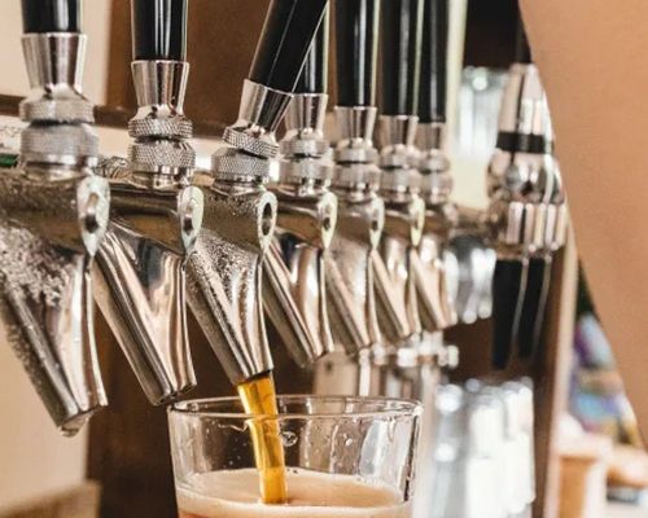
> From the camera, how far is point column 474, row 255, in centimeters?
104.4cm.
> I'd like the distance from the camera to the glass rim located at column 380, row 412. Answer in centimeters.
69.7cm.
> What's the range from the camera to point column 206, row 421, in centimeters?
68.4cm.
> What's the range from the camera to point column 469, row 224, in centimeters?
103.7cm.
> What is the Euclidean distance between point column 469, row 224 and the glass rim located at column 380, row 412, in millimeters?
352mm.
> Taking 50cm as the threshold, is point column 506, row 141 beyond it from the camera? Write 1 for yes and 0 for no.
1
